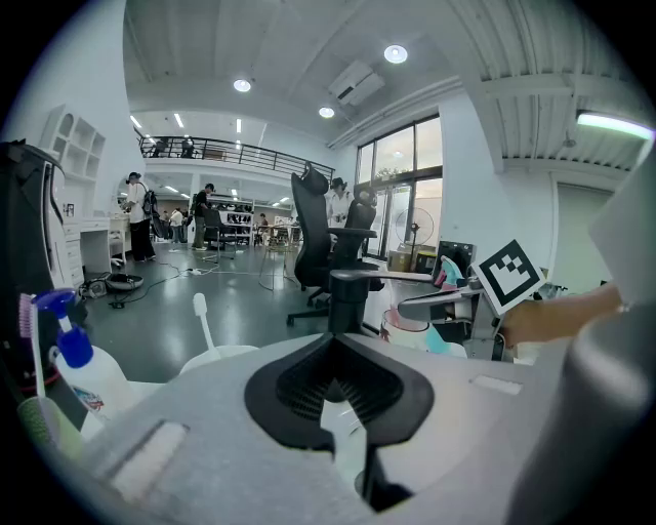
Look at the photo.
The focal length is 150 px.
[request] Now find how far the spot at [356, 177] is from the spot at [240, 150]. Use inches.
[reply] 169.5in
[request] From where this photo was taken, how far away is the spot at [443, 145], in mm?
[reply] 2620mm
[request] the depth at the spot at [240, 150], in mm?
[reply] 4242mm
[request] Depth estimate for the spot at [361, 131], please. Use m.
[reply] 4.554m
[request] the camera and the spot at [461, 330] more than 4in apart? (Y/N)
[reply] Y
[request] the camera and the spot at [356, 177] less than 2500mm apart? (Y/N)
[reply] N
